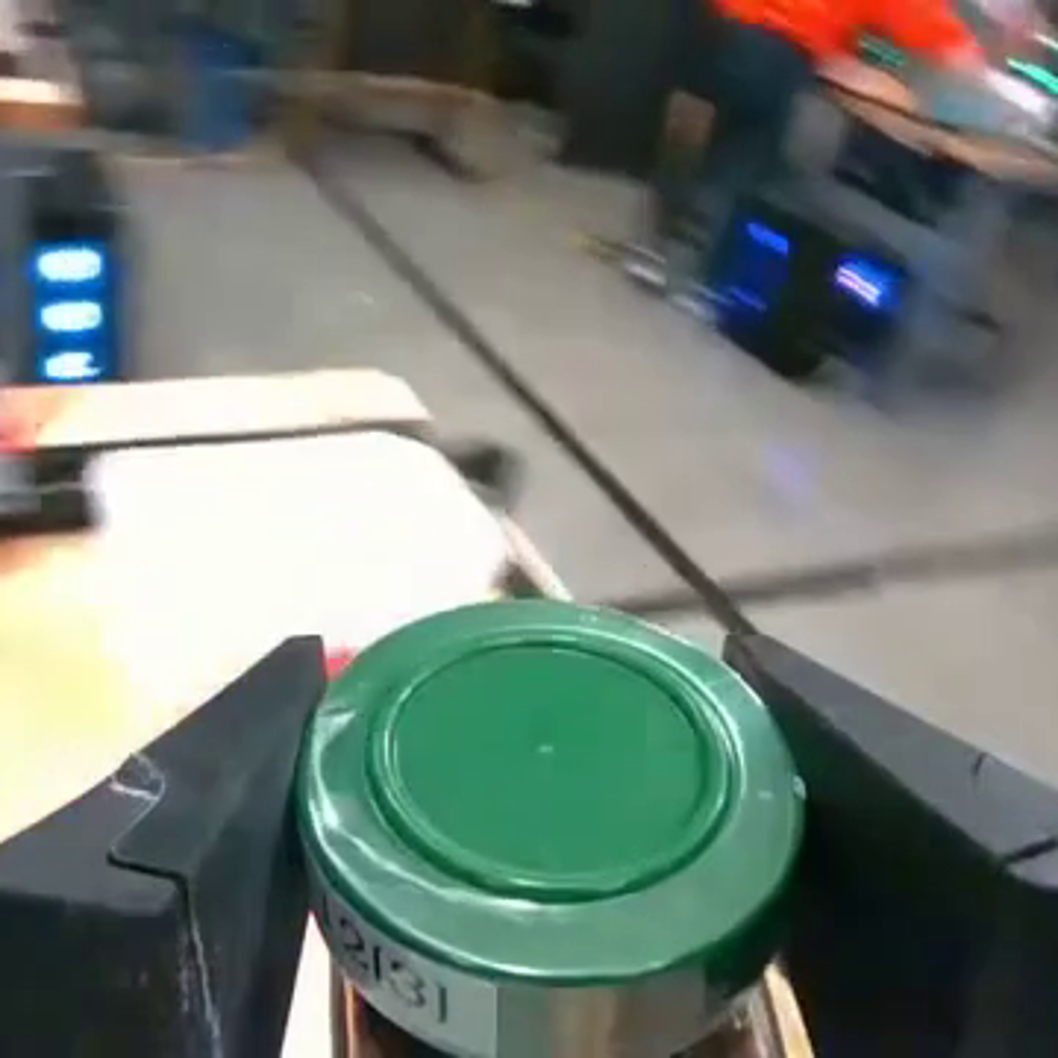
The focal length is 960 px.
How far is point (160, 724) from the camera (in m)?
0.493
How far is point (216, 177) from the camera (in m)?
3.967
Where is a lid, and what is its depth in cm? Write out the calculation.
Location: (553, 780)
Edge pixels: (301, 793), (797, 793)
Apparent size = 797 - 301 = 496 px
Physical size ≈ 4.3 cm
Depth = focal length × physical size / apparent size = 960 × 4.3 / 496 = 8.3 cm
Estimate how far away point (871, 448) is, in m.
2.975
